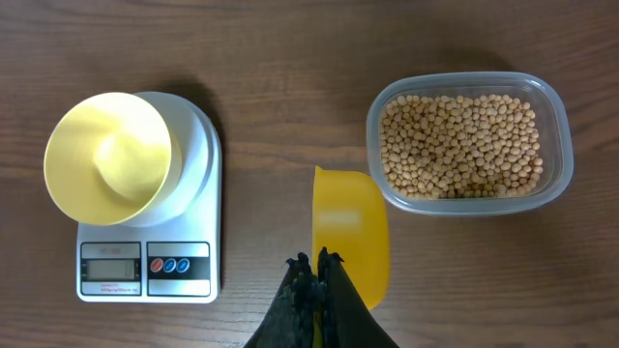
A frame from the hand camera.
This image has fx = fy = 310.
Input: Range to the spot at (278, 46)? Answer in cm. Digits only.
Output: 36.7
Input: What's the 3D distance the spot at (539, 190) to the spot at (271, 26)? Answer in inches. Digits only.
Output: 12.7
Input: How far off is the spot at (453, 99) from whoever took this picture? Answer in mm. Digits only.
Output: 286
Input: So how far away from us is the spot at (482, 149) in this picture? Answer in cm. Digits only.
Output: 27.8
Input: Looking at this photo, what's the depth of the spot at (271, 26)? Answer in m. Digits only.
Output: 0.372
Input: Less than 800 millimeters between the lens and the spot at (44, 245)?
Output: yes
